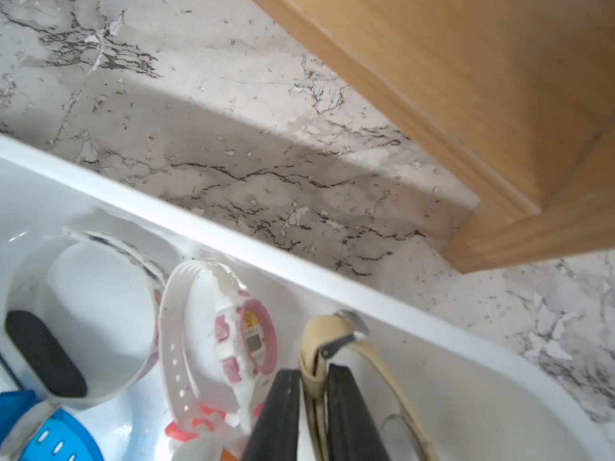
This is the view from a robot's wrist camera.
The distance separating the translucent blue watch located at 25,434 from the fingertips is 9.0 cm.
